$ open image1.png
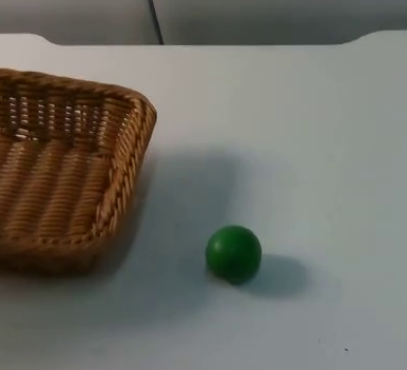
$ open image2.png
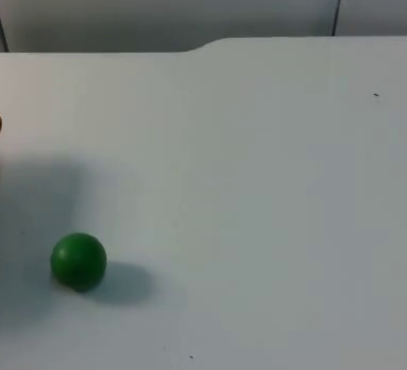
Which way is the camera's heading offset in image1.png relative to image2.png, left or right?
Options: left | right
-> left
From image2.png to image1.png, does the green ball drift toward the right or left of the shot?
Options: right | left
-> right
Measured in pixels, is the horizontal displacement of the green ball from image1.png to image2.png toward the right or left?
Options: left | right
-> left
